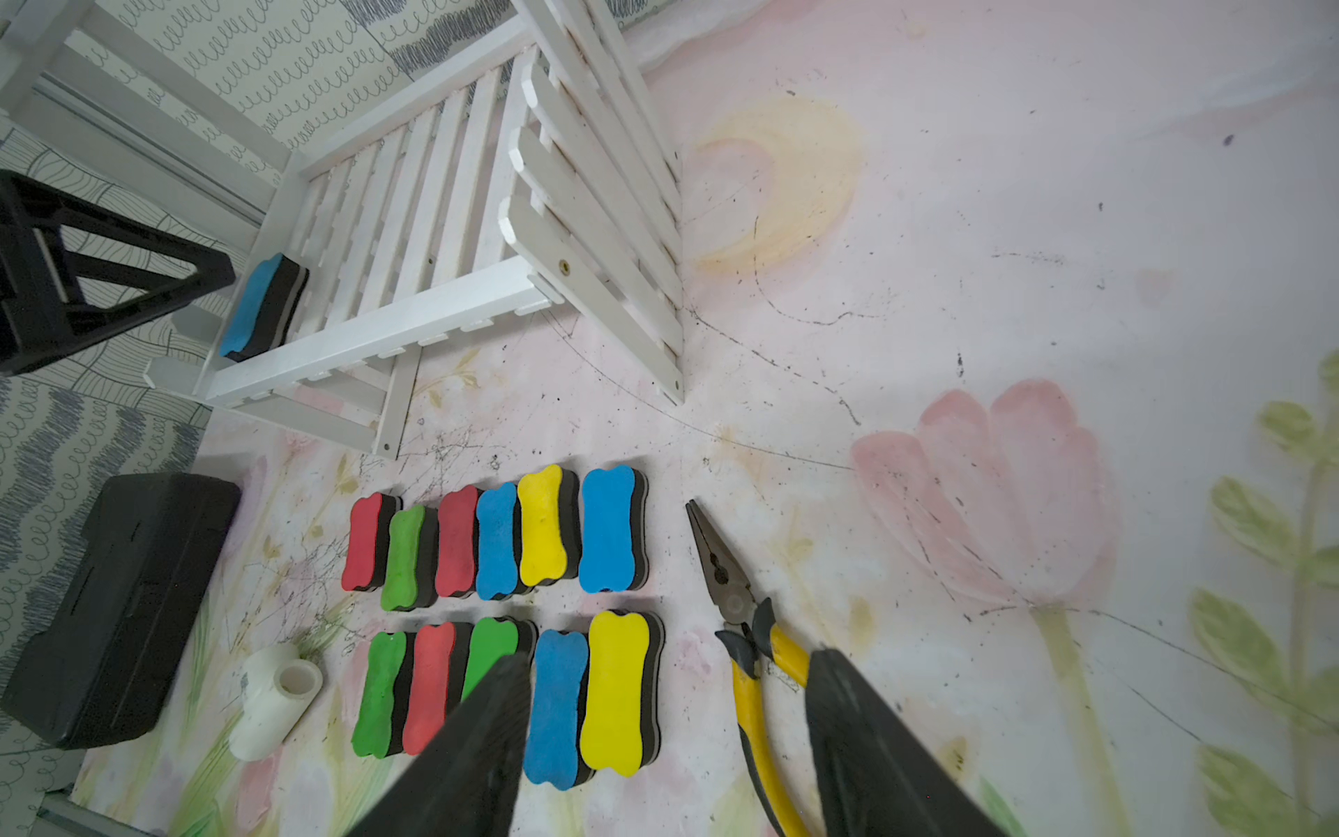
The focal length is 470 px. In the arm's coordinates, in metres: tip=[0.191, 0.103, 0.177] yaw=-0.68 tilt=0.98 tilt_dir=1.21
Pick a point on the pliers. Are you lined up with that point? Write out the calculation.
Pliers: pixel (750, 635)
Going straight down, the gripper lands at: (809, 660)
Offset right in the picture ~ -0.026 m
Offset up in the picture ~ 0.011 m
Picture right, in the arm's axes = (cos(yaw), sin(yaw)) = (cos(-0.68), sin(-0.68)) = (0.778, -0.629)
Picture up, in the arm's axes = (-sin(yaw), cos(yaw)) = (0.629, 0.778)
Move = offset right * picture right + offset up * picture up = -0.026 * (0.778, -0.629) + 0.011 * (0.629, 0.778) = (-0.013, 0.025) m
Target = tip + move = (0.191, 0.103) + (-0.013, 0.025) = (0.178, 0.128) m
Length of the move = sqrt((-0.013)**2 + 0.025**2) = 0.028 m
Lined up (within 0.02 m)? 0.028 >= 0.02, so no
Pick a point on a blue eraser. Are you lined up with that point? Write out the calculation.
Blue eraser: pixel (555, 765)
Going straight down, the gripper lands at: (809, 660)
Offset right in the picture ~ -0.136 m
Offset up in the picture ~ -0.048 m
Picture right, in the arm's axes = (cos(yaw), sin(yaw)) = (cos(-0.68), sin(-0.68)) = (0.778, -0.629)
Picture up, in the arm's axes = (-sin(yaw), cos(yaw)) = (0.629, 0.778)
Move = offset right * picture right + offset up * picture up = -0.136 * (0.778, -0.629) + (-0.048) * (0.629, 0.778) = (-0.136, 0.048) m
Target = tip + move = (0.191, 0.103) + (-0.136, 0.048) = (0.055, 0.151) m
Length of the move = sqrt((-0.136)**2 + 0.048**2) = 0.144 m
Lined up (within 0.02 m)? 0.144 >= 0.02, so no
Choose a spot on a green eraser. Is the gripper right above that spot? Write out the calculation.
Green eraser: pixel (411, 559)
Going straight down, the gripper lands at: (809, 660)
Offset right in the picture ~ -0.280 m
Offset up in the picture ~ 0.060 m
Picture right, in the arm's axes = (cos(yaw), sin(yaw)) = (cos(-0.68), sin(-0.68)) = (0.778, -0.629)
Picture up, in the arm's axes = (-sin(yaw), cos(yaw)) = (0.629, 0.778)
Move = offset right * picture right + offset up * picture up = -0.280 * (0.778, -0.629) + 0.060 * (0.629, 0.778) = (-0.180, 0.223) m
Target = tip + move = (0.191, 0.103) + (-0.180, 0.223) = (0.011, 0.326) m
Length of the move = sqrt((-0.180)**2 + 0.223**2) = 0.287 m
Lined up (within 0.02 m)? 0.287 >= 0.02, so no
